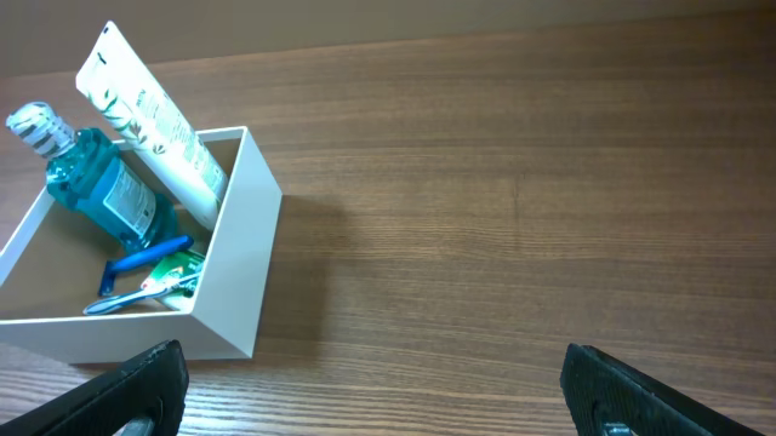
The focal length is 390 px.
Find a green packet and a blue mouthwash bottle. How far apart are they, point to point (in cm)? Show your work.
Green packet: pixel (178, 264), depth ≈ 37.4 cm
Blue mouthwash bottle: pixel (92, 183), depth ≈ 32.8 cm
Difference across the image ≈ 8.9 cm
Depth difference = 37.4 - 32.8 = 4.6 cm
Total distance = √(difference across the image² + depth difference²) = √(8.9² + 4.6²) = 10.0 cm
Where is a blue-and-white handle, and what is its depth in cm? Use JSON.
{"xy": [109, 304], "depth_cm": 36.9}
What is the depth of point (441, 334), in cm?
33.4
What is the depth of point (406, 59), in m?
0.57
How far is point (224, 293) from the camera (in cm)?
30.3
